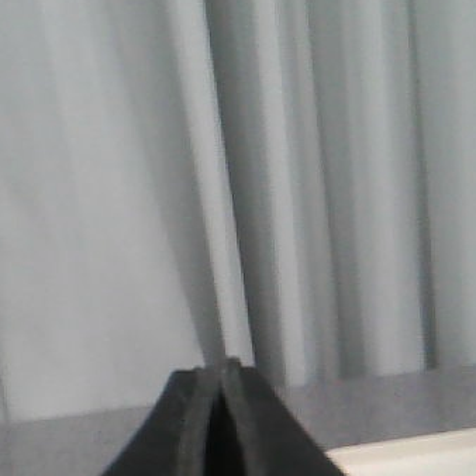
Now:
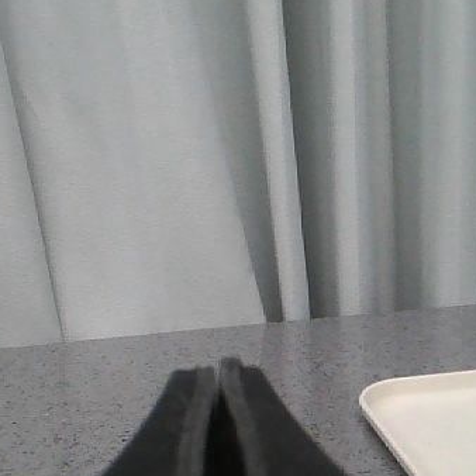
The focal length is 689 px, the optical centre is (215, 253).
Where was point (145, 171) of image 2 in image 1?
[92, 247]
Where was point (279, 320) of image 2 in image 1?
hidden
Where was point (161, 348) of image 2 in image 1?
[108, 425]
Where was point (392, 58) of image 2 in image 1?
[327, 139]
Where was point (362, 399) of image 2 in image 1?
hidden
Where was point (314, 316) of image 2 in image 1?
hidden
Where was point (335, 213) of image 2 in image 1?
[279, 285]
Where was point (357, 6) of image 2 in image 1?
[293, 92]
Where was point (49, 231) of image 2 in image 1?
out of view
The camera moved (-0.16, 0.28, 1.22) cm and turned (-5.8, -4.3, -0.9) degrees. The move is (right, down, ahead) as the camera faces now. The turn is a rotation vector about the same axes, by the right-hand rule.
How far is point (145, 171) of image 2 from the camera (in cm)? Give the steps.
In image 1: (92, 247)
Lens distortion: small
Without the rotation = (92, 247) rotated by (5.8, 4.3, 0.9) degrees = (145, 176)
Disparity in y = 176 - 171 = 5 px, too small to triangulate
Estimated depth ≈ 61.9 cm
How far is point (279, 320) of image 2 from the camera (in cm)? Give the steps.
In image 1: hidden, so can't triangulate
Estimated depth ≈ 66.8 cm
